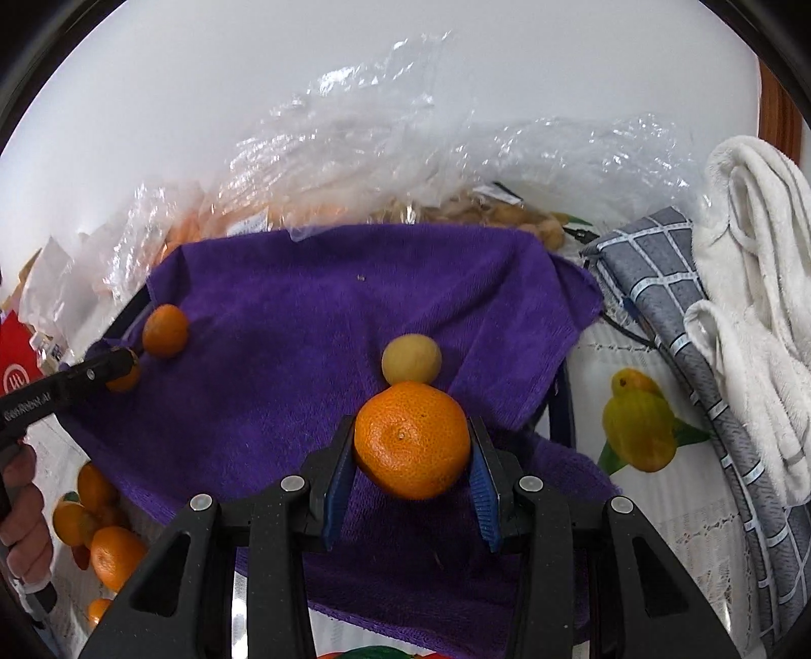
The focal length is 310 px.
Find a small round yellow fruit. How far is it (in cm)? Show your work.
Position in the image: (412, 358)
Opposite edges: (382, 359), (441, 359)
Size in pixels = 441 - 382 = 59 px
Physical size ≈ 2.7 cm
Depth = focal length × physical size / size in pixels = 310 × 2.7 / 59 = 14.2 cm
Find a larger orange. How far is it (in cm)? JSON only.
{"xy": [412, 440], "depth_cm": 9.3}
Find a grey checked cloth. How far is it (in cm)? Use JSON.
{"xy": [643, 264], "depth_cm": 15.5}
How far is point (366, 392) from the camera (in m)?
0.149
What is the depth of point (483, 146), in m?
0.165
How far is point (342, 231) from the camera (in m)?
0.205
